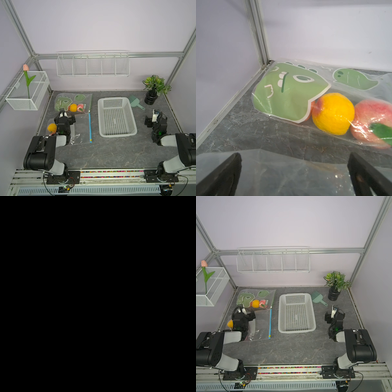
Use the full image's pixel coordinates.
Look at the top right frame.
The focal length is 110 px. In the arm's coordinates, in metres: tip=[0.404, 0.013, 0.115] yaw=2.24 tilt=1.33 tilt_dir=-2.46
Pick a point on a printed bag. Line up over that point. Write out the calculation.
Printed bag: pixel (287, 95)
Where the gripper would land: (295, 189)
Error right in the picture: about -0.012 m
Error up in the picture: about 0.125 m
Picture right, in the arm's axes = (cos(yaw), sin(yaw)) = (cos(2.24), sin(2.24)) = (-0.620, 0.784)
Picture up, in the arm's axes = (-sin(yaw), cos(yaw)) = (-0.784, -0.620)
Move = error right * picture right + error up * picture up = -0.012 * (-0.620, 0.784) + 0.125 * (-0.784, -0.620) = (-0.091, -0.087) m
Goal = tip + move = (0.404, 0.013) + (-0.091, -0.087) = (0.313, -0.074) m
Distance to move = sqrt((-0.091)^2 + (-0.087)^2) = 0.126 m
Lined up before moving (within 0.02 m)? 0.126 >= 0.02, so no
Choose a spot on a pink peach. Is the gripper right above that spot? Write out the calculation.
Pink peach: pixel (377, 118)
Where the gripper would land: (295, 189)
Error right in the picture: about 0.124 m
Error up in the picture: about 0.064 m
Picture right, in the arm's axes = (cos(yaw), sin(yaw)) = (cos(2.24), sin(2.24)) = (-0.620, 0.784)
Picture up, in the arm's axes = (-sin(yaw), cos(yaw)) = (-0.784, -0.620)
Move = error right * picture right + error up * picture up = 0.124 * (-0.620, 0.784) + 0.064 * (-0.784, -0.620) = (-0.127, 0.058) m
Goal = tip + move = (0.404, 0.013) + (-0.127, 0.058) = (0.277, 0.071) m
Distance to move = sqrt((-0.127)^2 + 0.058^2) = 0.140 m
Lined up (within 0.02 m)? 0.140 >= 0.02, so no
